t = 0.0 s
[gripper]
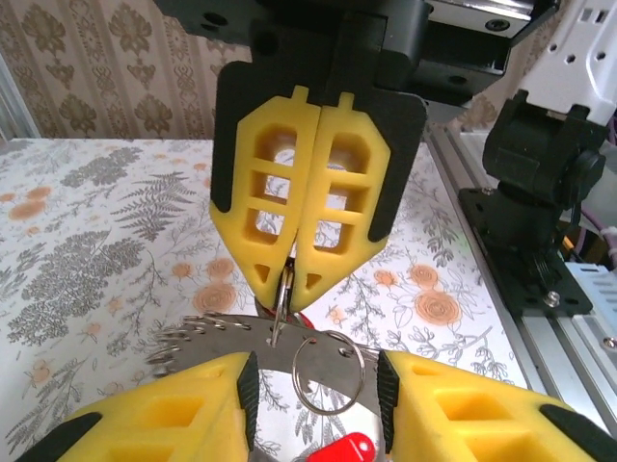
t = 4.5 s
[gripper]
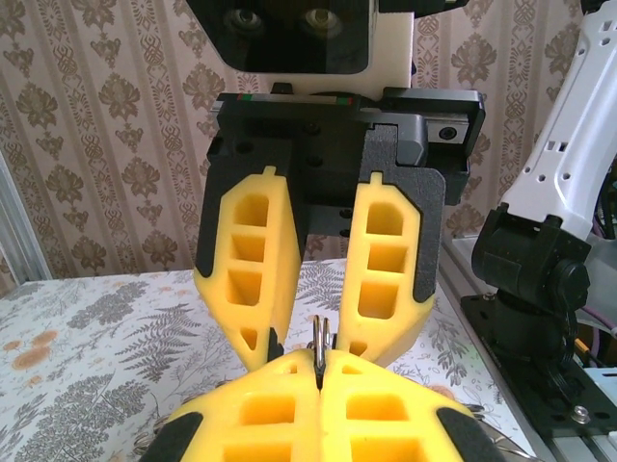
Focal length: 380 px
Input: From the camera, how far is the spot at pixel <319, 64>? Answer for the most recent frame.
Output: 10.6 cm
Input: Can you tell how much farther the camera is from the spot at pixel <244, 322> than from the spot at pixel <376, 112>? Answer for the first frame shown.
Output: 2.6 cm
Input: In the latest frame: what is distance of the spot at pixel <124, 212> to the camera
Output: 68.0 cm
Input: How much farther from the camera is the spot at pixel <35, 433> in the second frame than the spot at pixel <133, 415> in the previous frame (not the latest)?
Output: 29.2 cm
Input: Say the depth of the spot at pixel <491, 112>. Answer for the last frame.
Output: 59.9 cm
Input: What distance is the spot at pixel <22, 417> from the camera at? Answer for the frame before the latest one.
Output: 26.2 cm
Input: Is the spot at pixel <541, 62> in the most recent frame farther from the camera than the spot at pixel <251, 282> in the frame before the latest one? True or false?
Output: True
